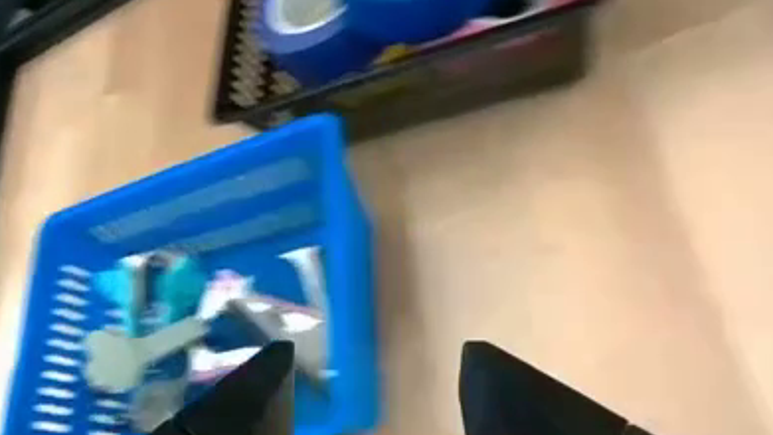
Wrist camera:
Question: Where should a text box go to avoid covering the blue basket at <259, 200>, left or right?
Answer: right

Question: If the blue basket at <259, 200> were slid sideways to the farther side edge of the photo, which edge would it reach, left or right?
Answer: right

